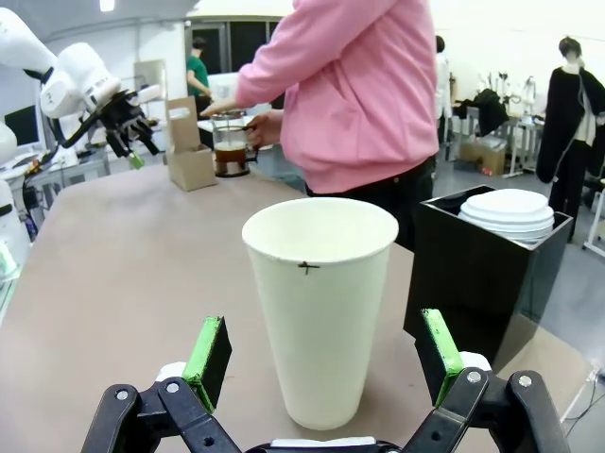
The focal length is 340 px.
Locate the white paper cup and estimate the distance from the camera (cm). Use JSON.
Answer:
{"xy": [321, 310], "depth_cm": 17.3}

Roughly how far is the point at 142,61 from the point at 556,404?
677.2 centimetres

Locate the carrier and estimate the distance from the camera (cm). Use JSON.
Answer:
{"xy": [188, 145], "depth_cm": 84.0}

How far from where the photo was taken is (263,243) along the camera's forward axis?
20.7 centimetres

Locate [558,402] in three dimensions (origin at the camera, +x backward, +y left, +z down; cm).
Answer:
(-22.5, -23.5, 15.4)

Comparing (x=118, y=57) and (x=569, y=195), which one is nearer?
(x=569, y=195)

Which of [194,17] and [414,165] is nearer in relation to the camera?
[414,165]

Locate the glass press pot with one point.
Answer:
(231, 152)

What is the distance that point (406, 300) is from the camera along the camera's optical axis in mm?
388

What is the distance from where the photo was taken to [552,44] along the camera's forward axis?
387.9 centimetres

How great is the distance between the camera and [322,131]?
647 millimetres

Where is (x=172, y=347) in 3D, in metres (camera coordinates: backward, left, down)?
(-0.326, 0.135, 0.117)

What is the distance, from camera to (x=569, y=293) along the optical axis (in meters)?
1.696

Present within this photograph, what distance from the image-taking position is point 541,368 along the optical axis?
0.873 ft

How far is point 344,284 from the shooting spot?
168 mm

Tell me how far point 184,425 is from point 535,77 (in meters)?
6.334

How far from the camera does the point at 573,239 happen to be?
2.345m

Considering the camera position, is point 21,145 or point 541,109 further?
point 541,109

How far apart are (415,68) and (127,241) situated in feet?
2.030

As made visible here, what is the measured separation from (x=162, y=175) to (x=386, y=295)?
800mm
